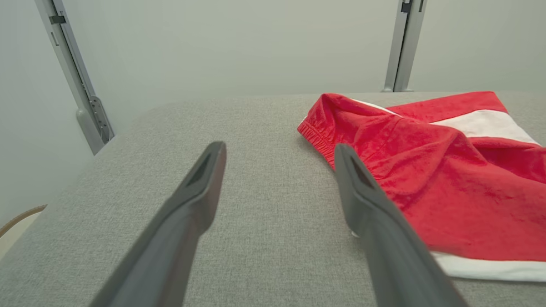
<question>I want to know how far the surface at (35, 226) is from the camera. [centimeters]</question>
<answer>28.5 centimeters.</answer>
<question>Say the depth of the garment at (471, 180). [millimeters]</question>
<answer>236 millimeters.</answer>
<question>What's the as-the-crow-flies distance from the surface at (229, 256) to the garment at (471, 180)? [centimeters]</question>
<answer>22.0 centimeters.</answer>
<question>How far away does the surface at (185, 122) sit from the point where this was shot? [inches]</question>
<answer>17.1 inches.</answer>
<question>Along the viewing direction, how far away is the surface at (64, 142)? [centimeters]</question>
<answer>71.5 centimeters.</answer>
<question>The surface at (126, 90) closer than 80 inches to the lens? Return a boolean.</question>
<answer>True</answer>
